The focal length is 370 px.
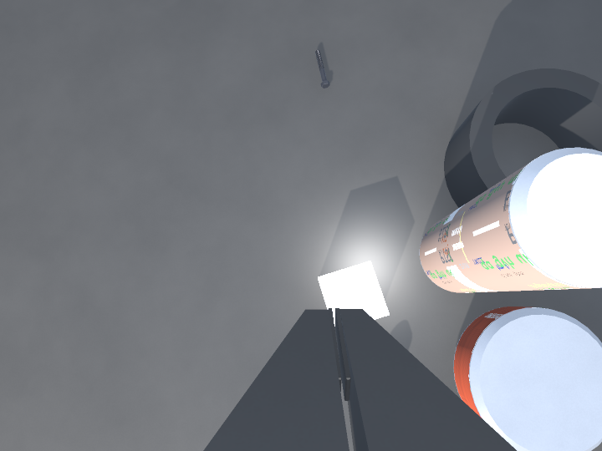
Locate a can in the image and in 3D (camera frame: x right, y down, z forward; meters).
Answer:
[524,230], at (0.081, 0.002, 0.132)

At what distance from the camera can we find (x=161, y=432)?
249mm

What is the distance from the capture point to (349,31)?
0.990ft

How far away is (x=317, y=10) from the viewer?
1.007 ft

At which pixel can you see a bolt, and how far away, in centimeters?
[320,64], 29.2 centimeters

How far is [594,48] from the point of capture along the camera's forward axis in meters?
0.29

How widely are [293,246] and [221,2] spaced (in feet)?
0.72

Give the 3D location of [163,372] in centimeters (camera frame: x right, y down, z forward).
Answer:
(-9.6, 10.3, 25.6)

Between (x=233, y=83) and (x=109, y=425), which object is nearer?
(x=109, y=425)

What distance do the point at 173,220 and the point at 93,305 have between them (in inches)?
3.31

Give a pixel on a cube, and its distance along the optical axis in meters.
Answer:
[354,291], 0.227 meters

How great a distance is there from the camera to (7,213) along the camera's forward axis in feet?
0.94

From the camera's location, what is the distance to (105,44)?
0.31m

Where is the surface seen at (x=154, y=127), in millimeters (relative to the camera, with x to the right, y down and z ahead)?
(-117, -79, 293)

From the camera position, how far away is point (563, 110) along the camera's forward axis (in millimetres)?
249

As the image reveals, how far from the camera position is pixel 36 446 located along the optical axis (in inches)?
9.89

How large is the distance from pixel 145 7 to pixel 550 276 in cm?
35.6

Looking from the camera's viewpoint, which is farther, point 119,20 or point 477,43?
point 119,20

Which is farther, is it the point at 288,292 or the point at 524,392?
the point at 288,292

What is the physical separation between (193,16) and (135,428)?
32.3cm
